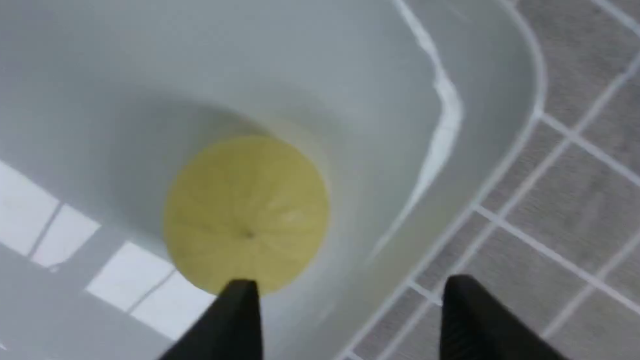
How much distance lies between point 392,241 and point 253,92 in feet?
0.242

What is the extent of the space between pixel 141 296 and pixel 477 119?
0.479 feet

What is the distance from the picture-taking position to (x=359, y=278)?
0.220 metres

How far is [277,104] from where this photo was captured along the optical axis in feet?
0.679

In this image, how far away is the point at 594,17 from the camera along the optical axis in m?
0.197

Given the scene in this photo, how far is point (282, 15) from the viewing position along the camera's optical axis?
0.197m

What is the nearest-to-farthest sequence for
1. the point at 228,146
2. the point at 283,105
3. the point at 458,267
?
the point at 228,146 < the point at 283,105 < the point at 458,267

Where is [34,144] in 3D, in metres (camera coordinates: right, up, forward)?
(-0.105, 0.013, 0.218)

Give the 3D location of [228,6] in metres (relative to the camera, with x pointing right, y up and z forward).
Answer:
(-0.031, 0.059, 0.198)

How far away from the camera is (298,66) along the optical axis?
0.663 ft

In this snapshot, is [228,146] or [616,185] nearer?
[228,146]

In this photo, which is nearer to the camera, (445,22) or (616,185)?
(445,22)

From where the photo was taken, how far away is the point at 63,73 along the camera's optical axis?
8.23 inches

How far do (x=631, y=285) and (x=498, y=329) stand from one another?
0.165 meters

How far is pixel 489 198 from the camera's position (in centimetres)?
21.9

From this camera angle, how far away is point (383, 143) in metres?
0.208

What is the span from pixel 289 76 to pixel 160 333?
4.65 inches

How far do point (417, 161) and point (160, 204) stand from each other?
0.098 metres

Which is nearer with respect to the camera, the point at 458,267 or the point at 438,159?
the point at 438,159

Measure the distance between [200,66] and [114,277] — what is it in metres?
0.092

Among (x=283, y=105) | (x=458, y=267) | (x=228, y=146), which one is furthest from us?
(x=458, y=267)

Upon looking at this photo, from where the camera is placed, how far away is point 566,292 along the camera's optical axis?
230mm

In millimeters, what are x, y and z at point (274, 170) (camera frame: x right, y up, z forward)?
(-14, 3, 182)
